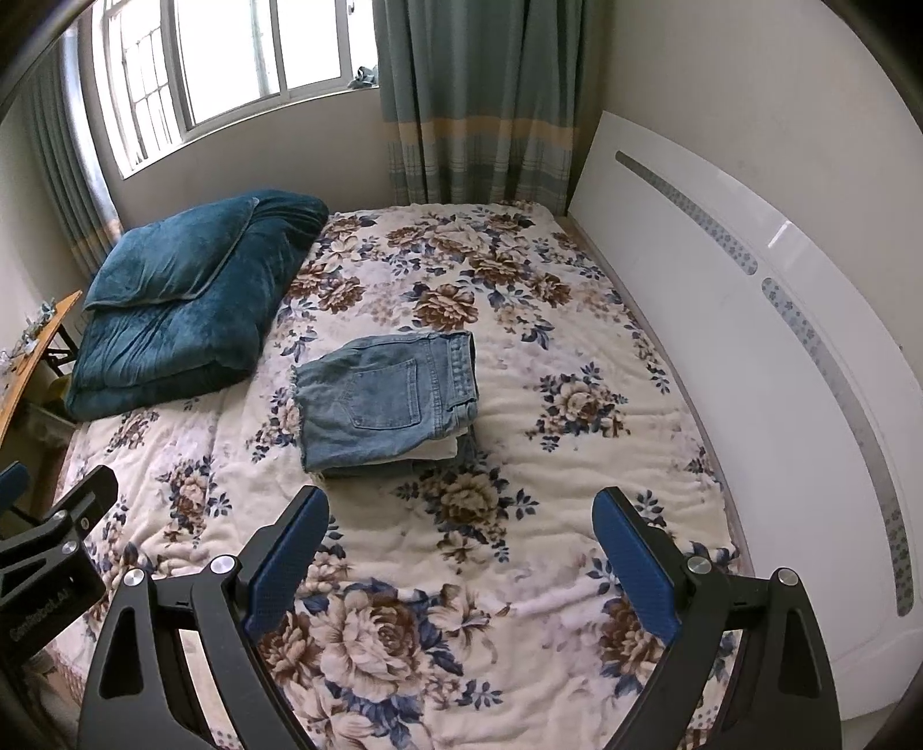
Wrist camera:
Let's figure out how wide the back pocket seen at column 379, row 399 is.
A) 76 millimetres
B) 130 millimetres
B

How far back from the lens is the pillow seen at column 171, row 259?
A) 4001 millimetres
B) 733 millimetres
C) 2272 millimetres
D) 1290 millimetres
B

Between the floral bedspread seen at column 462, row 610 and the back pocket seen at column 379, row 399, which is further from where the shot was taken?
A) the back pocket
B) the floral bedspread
A

